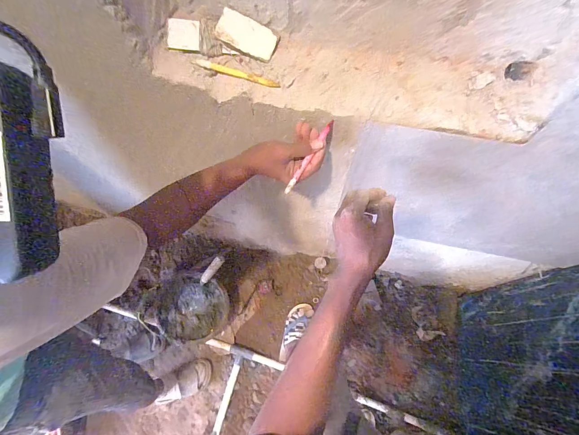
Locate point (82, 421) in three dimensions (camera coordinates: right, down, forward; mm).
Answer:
(-766, 755, 1119)

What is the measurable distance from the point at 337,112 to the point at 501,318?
972 millimetres

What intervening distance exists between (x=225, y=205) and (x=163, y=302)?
1.476 feet

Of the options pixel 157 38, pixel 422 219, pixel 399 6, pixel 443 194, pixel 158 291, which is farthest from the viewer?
pixel 158 291

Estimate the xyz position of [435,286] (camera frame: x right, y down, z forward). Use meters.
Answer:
(0.605, 0.287, 1.249)

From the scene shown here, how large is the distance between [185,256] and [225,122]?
808 millimetres

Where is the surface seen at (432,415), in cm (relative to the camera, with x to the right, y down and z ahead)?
(55.4, 76.1, 116.5)

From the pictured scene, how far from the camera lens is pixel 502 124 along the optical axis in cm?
44.0

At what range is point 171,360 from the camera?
1191 mm

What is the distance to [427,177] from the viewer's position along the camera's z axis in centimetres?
54.2

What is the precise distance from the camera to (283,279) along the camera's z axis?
1349 mm

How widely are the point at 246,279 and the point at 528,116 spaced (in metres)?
1.12

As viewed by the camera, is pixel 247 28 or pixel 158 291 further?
pixel 158 291

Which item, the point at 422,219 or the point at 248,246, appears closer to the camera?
the point at 422,219

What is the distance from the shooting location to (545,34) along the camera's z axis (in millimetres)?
406

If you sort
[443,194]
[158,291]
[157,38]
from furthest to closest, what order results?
[158,291] > [443,194] > [157,38]

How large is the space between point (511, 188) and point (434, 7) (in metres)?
0.31

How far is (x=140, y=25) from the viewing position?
421 mm

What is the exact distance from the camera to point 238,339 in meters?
1.28

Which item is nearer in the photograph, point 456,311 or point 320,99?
point 320,99

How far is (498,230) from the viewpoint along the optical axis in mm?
662

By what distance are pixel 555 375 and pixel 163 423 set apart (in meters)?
1.31

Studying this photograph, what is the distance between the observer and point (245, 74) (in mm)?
474
